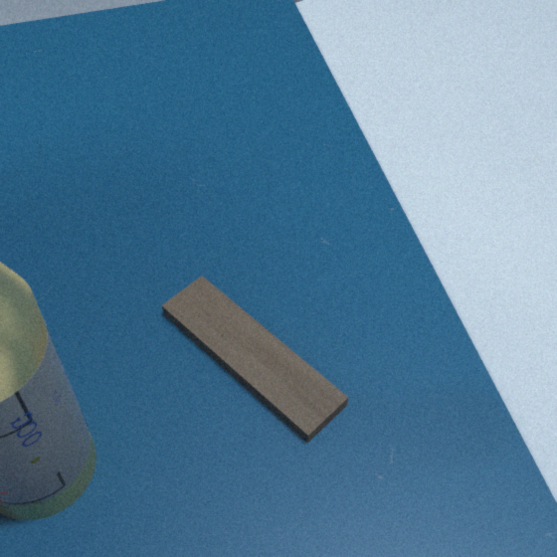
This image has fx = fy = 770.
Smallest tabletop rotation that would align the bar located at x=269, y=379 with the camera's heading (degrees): 46
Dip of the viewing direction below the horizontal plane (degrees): 52
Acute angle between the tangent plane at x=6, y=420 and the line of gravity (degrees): 0
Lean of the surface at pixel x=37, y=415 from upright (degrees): 0
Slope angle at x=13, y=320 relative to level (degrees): 70
